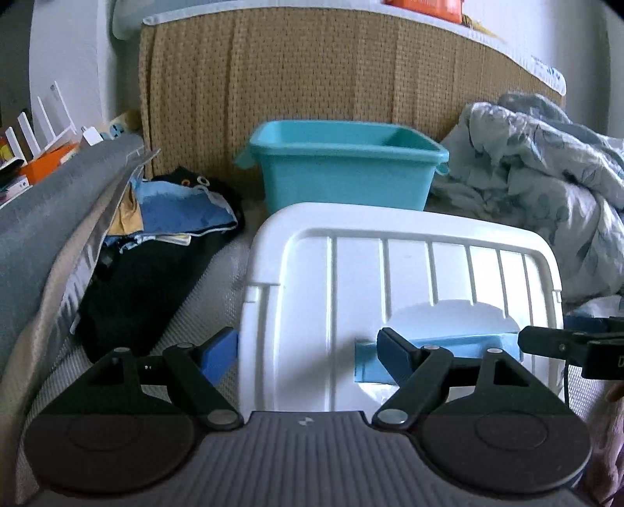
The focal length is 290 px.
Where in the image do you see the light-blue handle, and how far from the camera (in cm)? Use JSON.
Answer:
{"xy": [468, 343], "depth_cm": 15.5}

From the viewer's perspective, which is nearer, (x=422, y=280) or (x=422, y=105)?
(x=422, y=280)

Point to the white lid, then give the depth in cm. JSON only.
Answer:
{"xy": [390, 273], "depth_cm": 16.9}

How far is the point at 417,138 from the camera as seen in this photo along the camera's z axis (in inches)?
16.38

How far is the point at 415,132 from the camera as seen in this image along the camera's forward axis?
422mm

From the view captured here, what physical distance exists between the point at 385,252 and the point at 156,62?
1.913 ft

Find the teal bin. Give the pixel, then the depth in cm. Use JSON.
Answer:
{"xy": [346, 179], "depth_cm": 35.3}

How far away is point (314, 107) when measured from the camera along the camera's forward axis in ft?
1.723

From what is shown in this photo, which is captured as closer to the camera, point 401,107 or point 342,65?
point 342,65

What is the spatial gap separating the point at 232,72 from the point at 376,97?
0.295 meters

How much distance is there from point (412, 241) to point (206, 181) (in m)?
0.429

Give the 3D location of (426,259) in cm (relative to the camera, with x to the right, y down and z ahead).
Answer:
(7.5, -0.1, 17.5)

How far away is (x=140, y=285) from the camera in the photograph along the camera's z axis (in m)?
0.299

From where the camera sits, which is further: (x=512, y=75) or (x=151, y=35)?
(x=512, y=75)

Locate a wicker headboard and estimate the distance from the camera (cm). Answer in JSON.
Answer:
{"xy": [312, 78], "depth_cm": 49.6}

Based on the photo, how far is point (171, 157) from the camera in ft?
1.754

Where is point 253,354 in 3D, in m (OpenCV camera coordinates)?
(-0.028, 0.048, 0.142)

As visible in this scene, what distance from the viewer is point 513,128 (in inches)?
13.46

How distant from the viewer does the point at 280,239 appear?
16.6 cm

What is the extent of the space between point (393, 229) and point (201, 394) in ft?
0.473

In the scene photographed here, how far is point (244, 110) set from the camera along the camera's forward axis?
0.509 metres
